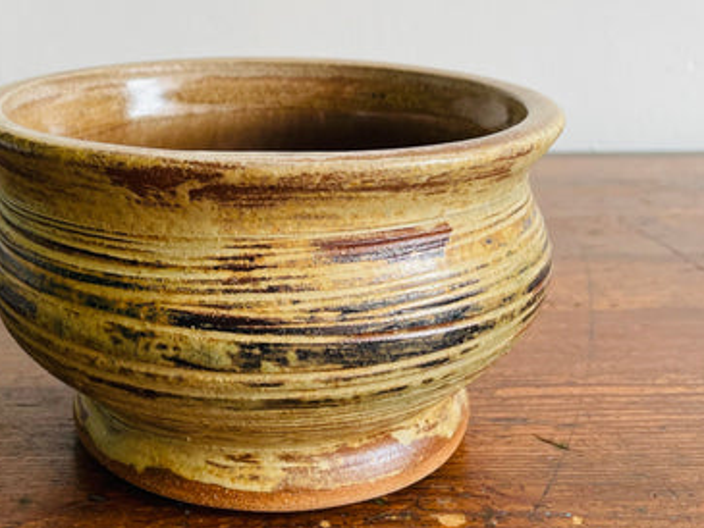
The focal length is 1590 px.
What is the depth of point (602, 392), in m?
0.49
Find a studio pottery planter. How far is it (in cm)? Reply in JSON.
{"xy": [269, 264], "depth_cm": 38.1}
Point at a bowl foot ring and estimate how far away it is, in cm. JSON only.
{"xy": [272, 465], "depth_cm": 41.5}
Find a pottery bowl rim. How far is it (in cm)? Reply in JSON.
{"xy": [278, 162], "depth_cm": 37.1}
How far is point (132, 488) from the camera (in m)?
0.43
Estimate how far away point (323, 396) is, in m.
0.39
